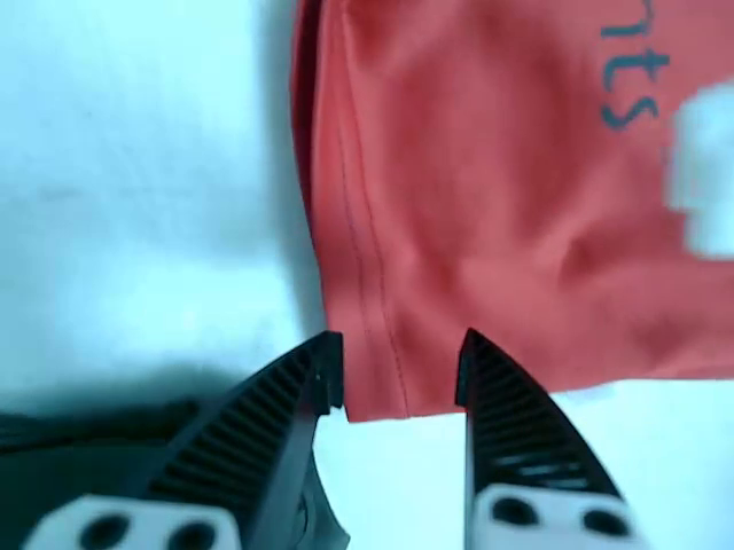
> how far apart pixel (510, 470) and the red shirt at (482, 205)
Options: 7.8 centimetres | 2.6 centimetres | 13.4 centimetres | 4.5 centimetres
7.8 centimetres
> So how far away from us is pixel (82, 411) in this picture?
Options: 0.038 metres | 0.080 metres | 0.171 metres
0.171 metres
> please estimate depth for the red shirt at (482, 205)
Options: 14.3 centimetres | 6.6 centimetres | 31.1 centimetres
14.3 centimetres
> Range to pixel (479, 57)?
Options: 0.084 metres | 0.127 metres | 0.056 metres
0.127 metres
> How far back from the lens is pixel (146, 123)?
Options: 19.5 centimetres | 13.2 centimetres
13.2 centimetres
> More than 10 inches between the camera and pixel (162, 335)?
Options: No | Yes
No
